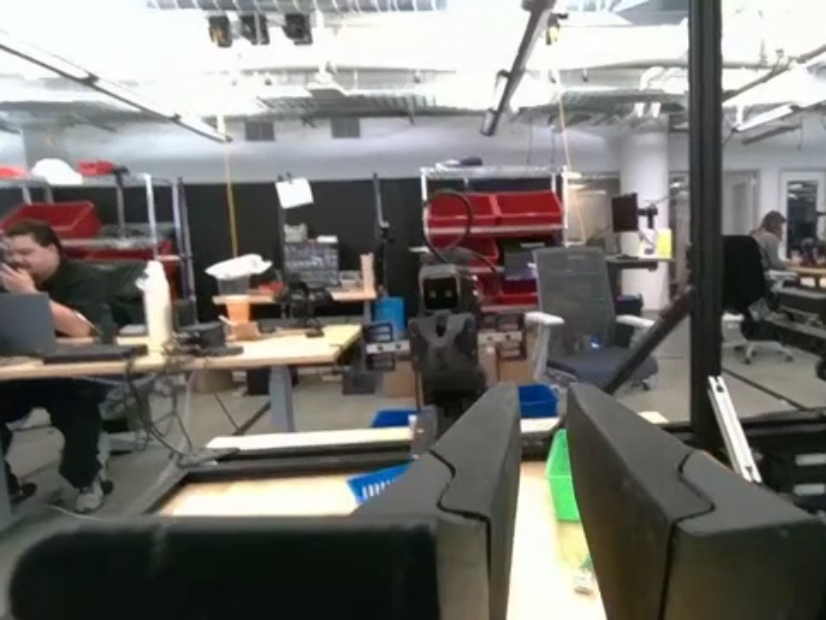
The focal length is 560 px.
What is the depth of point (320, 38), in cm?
380.6
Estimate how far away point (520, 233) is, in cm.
424.1
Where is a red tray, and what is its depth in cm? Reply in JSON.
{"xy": [527, 207], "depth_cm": 429.9}
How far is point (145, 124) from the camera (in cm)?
444.6
